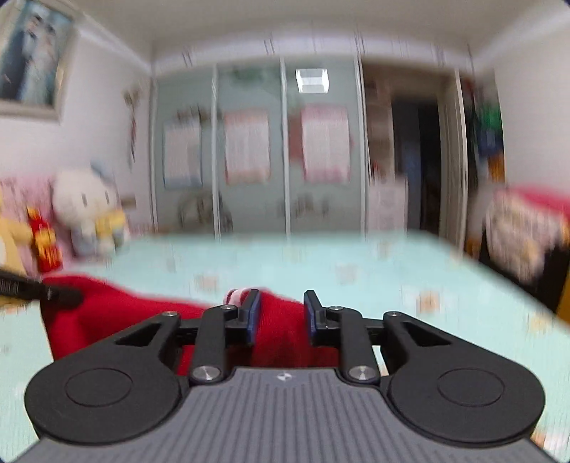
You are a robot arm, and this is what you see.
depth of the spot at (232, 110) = 2.27 m
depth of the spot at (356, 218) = 2.34 m
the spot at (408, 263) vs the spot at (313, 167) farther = the spot at (313, 167)
